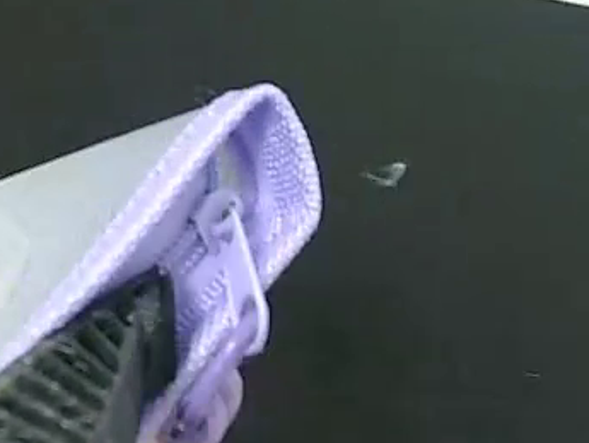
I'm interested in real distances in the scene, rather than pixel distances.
Question: How much is the distance from pixel (383, 117) to pixel (511, 370)?
Answer: 11.4 centimetres

Question: As seen in the photo, which lies farther from the camera: pixel (383, 117) or pixel (495, 425)?
Answer: Pixel (383, 117), I'd say.

Question: Can you tell how far pixel (511, 370) is from the camera?
Answer: Estimated at 30.7 centimetres.

